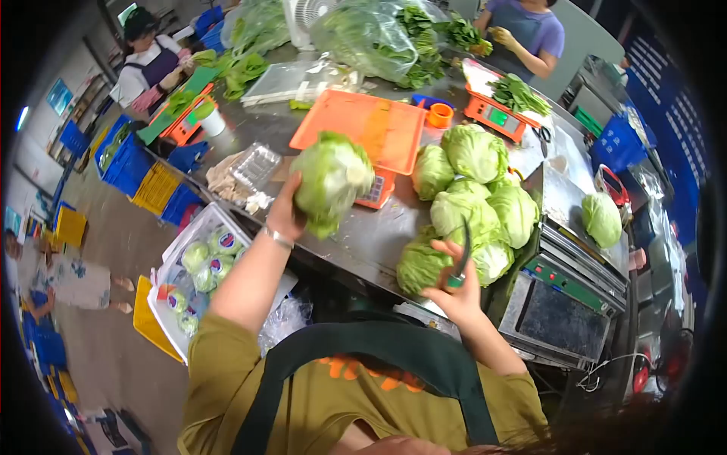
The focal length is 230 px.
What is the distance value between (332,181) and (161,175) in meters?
1.471

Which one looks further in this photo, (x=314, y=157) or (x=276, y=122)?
(x=276, y=122)

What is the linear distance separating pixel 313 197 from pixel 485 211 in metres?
0.298

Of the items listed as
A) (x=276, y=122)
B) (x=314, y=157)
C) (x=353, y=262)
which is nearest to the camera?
(x=314, y=157)

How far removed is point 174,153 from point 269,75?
0.509m

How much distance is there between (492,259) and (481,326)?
0.628 feet

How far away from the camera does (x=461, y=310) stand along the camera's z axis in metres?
0.296

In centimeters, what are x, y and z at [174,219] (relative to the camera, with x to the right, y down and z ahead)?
(-132.4, -7.0, 126.8)

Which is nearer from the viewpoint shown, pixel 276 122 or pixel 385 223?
pixel 385 223

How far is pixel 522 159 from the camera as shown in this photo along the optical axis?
672 millimetres

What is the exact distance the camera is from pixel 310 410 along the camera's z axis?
0.185m

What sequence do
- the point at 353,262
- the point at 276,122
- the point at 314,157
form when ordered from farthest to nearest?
the point at 276,122, the point at 353,262, the point at 314,157

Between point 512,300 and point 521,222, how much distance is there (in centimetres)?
17.0

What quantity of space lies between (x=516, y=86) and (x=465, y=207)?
1.972 ft

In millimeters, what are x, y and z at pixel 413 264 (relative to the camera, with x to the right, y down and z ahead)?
(108, 70, 452)

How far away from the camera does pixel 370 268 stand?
54.3cm

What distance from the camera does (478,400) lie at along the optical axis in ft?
0.609

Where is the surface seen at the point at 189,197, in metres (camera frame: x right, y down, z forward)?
(-1.242, -0.228, 1.354)

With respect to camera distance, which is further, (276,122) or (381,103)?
(276,122)

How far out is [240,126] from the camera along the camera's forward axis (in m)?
0.737

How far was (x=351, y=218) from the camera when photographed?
59.0cm

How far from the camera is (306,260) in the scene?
4.016 feet

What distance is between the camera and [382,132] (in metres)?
0.549
